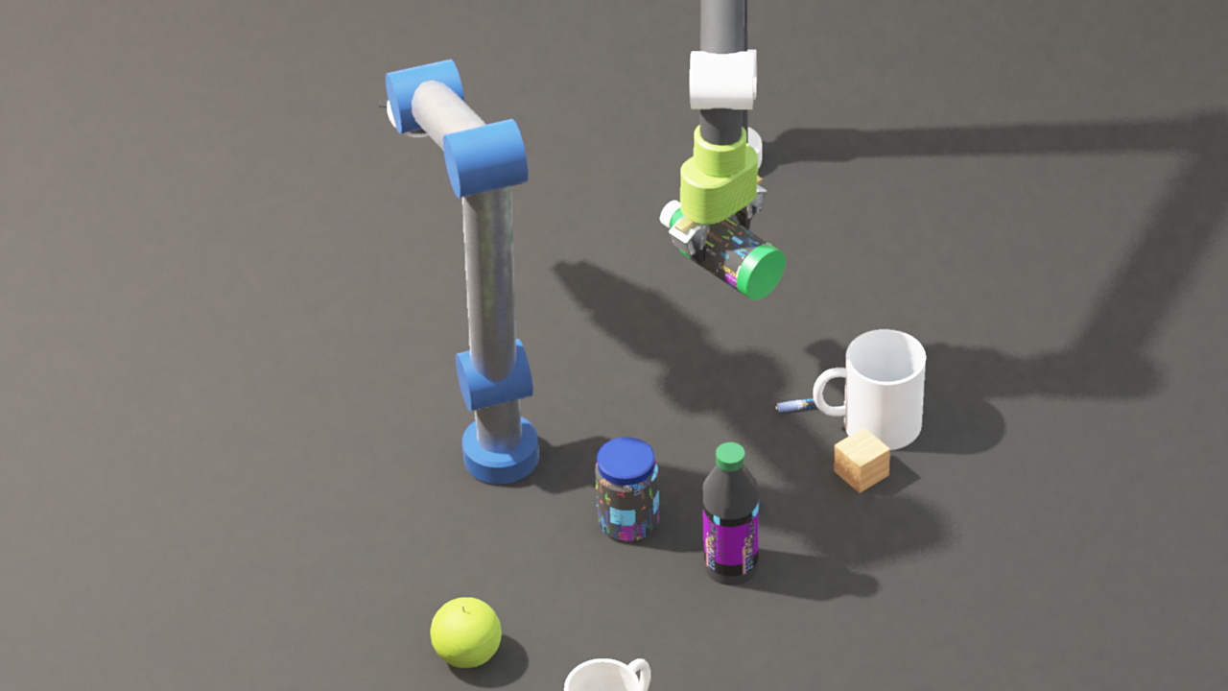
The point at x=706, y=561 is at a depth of 3.08 meters.
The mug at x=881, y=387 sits 3.15 meters from the camera.
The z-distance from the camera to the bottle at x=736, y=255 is 3.11 meters.
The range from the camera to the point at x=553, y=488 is 3.19 meters.
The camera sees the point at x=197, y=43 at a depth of 3.81 meters.
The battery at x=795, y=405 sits 3.26 meters from the camera.
